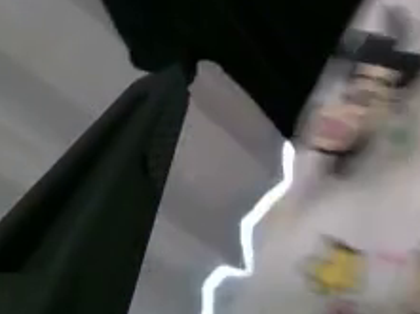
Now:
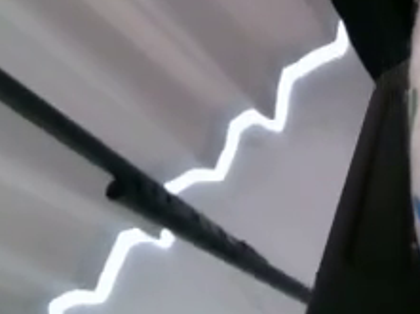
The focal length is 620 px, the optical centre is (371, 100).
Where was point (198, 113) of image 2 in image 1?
[172, 282]
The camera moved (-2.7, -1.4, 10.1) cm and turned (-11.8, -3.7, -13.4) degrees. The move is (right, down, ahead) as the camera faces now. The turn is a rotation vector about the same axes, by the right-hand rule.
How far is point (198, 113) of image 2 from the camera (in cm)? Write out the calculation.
Same point in image 1: (172, 282)
Lens distortion: small
Without the rotation = (172, 282) rotated by (11.8, 3.7, 13.4) degrees = (200, 105)
Disparity in y = 105 - 113 = -8 px, too small to triangulate
Depth by eye ≈ 129.0 cm
